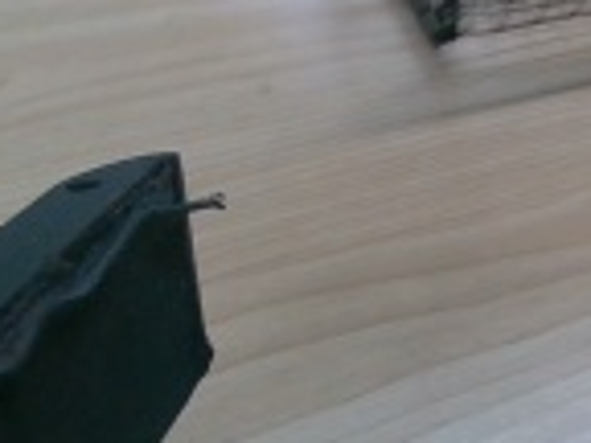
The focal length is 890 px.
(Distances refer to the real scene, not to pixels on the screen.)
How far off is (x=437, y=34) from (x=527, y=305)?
0.101m

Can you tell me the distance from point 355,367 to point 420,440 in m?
0.025

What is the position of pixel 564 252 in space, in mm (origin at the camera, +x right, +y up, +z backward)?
(71, -8, -231)

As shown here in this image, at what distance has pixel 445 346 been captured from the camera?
8.56 inches

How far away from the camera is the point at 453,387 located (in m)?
0.210

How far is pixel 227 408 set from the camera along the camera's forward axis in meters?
0.215

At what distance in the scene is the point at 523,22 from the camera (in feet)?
0.962

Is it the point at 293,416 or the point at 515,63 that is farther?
the point at 515,63

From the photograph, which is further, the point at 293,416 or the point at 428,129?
the point at 428,129

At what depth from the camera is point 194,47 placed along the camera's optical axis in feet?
0.987

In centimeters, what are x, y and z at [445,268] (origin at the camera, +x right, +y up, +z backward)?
(3.9, -1.2, -23.3)

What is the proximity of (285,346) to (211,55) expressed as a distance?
113 mm

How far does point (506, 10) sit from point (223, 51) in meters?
0.095

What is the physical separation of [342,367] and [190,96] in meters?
0.108

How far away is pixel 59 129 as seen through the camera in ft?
0.926

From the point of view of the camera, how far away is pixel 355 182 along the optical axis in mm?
256

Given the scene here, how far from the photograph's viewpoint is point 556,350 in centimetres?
21.2

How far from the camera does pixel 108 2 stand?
0.320 metres

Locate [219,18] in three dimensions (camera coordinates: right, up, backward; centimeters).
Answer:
(-2.3, 6.7, -30.9)

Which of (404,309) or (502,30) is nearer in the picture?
(404,309)

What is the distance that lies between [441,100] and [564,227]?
61 millimetres
